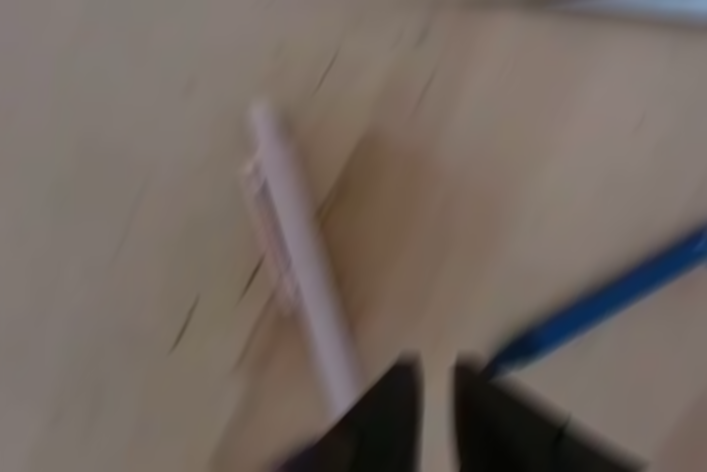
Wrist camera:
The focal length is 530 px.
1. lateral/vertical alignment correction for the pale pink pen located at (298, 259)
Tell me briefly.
1.4 inches left and 0.7 inches up, roughly.
